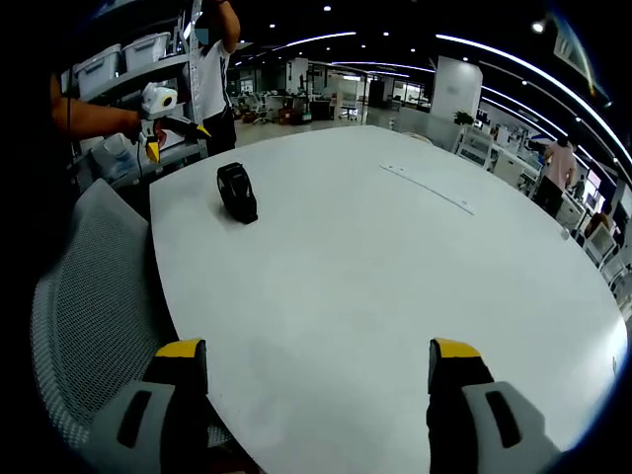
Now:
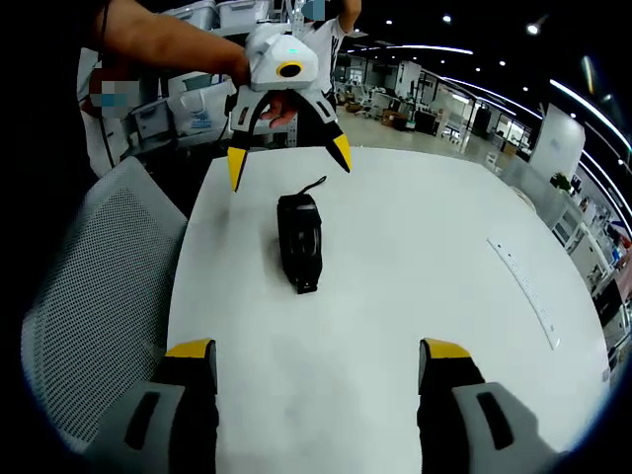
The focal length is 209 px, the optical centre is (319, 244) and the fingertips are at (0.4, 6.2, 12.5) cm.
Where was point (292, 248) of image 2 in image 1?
[234, 191]
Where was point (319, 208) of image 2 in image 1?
[245, 168]
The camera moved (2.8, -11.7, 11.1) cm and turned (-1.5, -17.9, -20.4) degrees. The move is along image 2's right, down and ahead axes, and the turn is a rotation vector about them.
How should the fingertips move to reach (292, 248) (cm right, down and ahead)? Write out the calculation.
In image 1: (234, 191)
Lens distortion: too large to triangulate
Estimated depth ≈ 21.8 cm
Right of the camera = (x − centre x) × depth ÷ focal length = (292 − 319) × 21.8 ÷ 209 = -2.8 cm
Down from the camera = (y − centre y) × depth ÷ focal length = (248 − 244) × 21.8 ÷ 209 = 0.4 cm
Offset = (right, down, depth) − fingertips = (-2.8, 0.4, 21.8) − (0.4, 6.2, 12.5) = (-3.2, -5.8, 9.3) cm
Between the fingers? no
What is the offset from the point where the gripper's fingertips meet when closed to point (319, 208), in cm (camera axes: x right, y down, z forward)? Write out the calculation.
In image 1: (245, 168)
Lens distortion: too large to triangulate
Estimated depth ≈ 35.7 cm
Right of the camera = (x − centre x) × depth ÷ focal length = (319 − 319) × 35.7 ÷ 209 = 0.0 cm
Down from the camera = (y − centre y) × depth ÷ focal length = (208 − 244) × 35.7 ÷ 209 = -6.1 cm
Offset = (right, down, depth) − fingertips = (0.0, -6.1, 35.7) − (0.4, 6.2, 12.5) = (-0.4, -12.3, 23.2) cm
Between the fingers? no
